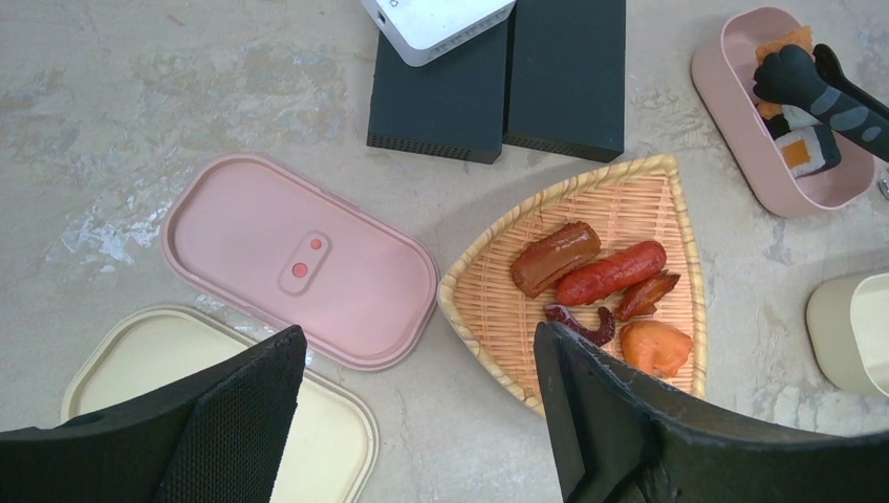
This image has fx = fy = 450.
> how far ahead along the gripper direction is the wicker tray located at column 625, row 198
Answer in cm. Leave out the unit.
19.0
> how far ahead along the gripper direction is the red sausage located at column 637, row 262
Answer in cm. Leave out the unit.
14.0
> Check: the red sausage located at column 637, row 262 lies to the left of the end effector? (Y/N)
N
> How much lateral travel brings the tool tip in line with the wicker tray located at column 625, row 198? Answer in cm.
right: 14.6
